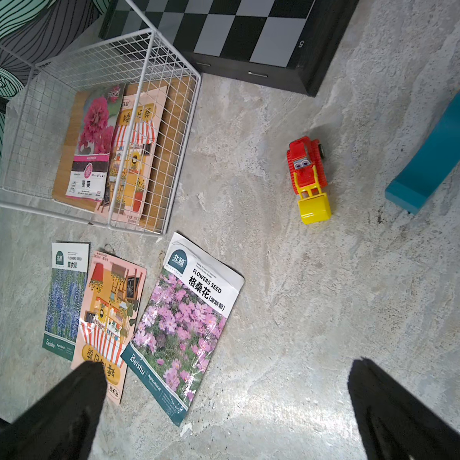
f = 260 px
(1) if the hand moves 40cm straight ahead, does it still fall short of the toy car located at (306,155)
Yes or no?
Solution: No
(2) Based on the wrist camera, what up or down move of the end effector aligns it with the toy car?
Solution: 4.2cm up
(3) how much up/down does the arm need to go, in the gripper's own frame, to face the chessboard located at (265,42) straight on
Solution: 12.6cm up
